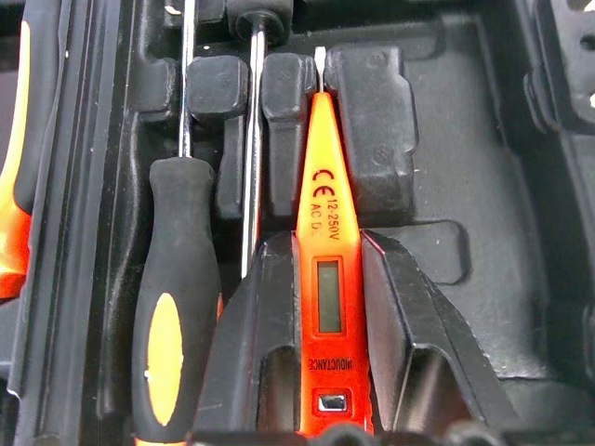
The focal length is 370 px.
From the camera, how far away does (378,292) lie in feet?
0.25

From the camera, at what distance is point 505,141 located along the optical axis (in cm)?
11.5

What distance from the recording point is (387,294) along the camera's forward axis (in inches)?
2.80

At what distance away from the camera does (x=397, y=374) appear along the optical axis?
64 millimetres

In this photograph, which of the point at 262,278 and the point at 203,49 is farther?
the point at 203,49

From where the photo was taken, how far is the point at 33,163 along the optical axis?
107 millimetres

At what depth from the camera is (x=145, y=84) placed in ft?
0.38

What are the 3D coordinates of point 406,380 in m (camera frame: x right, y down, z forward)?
(0.019, 0.026, 0.063)

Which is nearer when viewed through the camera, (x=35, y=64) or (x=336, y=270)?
(x=336, y=270)

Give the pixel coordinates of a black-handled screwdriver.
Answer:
[177,306]

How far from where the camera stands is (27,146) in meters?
0.11

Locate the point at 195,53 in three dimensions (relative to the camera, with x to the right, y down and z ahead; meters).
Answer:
(-0.034, -0.057, 0.122)

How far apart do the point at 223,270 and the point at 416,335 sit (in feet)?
0.22

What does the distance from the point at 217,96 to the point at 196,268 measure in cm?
5.2

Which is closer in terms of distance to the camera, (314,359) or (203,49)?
(314,359)

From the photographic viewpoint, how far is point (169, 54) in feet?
0.40

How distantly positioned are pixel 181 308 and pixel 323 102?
0.07 m

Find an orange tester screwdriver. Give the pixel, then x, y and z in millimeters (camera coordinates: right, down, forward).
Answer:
(325, 215), at (7, -3, 96)
